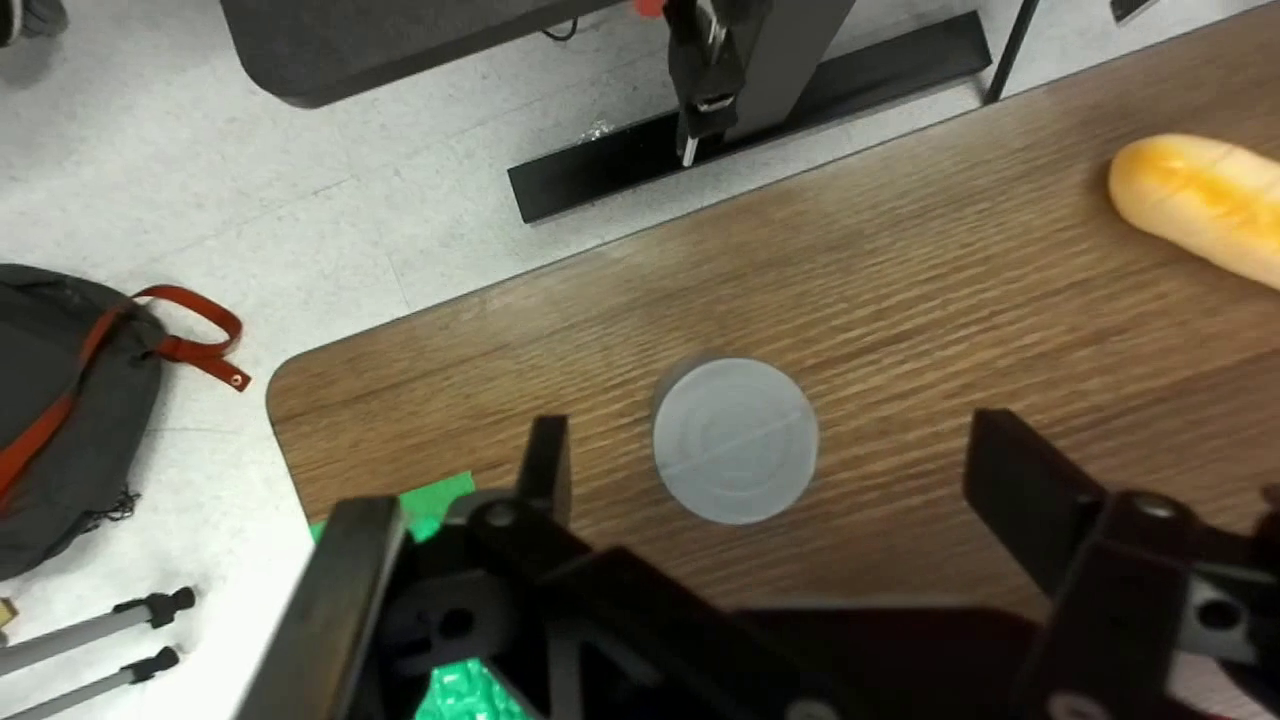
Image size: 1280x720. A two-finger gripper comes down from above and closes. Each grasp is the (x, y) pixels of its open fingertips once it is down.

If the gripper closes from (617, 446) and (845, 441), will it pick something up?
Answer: Yes

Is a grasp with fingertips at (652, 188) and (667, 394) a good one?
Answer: No

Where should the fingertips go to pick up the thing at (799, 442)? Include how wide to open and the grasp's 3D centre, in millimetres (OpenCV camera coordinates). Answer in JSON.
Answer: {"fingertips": [[632, 480], [831, 383]], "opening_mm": 74, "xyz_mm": [30, 24, 245]}

